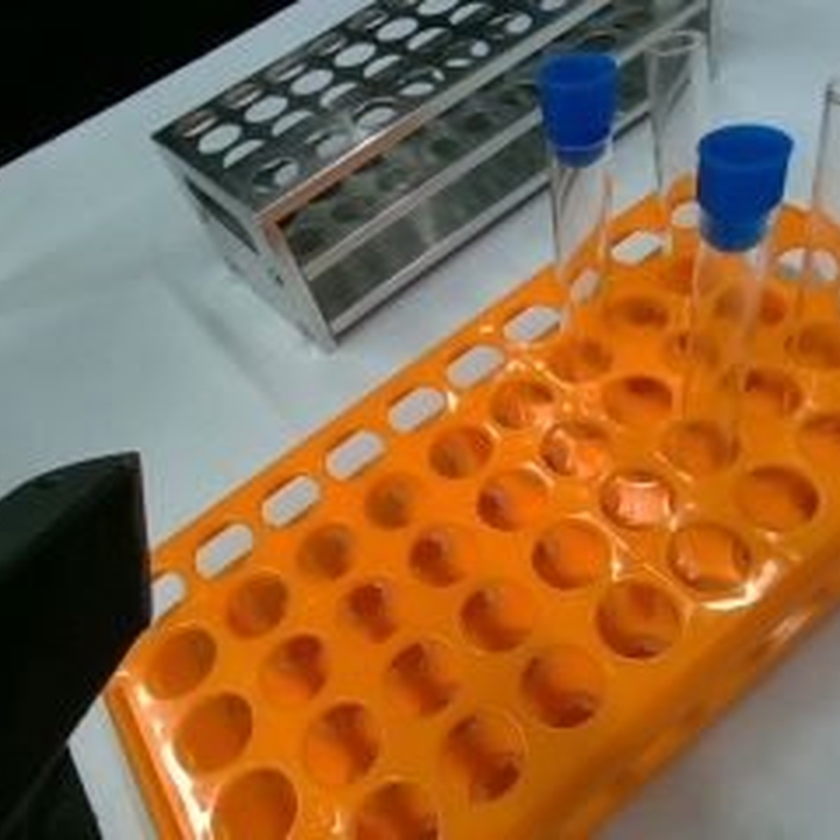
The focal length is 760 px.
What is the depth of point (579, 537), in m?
0.186
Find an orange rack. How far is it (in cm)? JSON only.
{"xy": [488, 603], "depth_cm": 18.4}
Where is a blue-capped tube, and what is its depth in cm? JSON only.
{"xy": [740, 148], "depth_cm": 13.7}
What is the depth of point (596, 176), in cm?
17.4
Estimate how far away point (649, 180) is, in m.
0.340
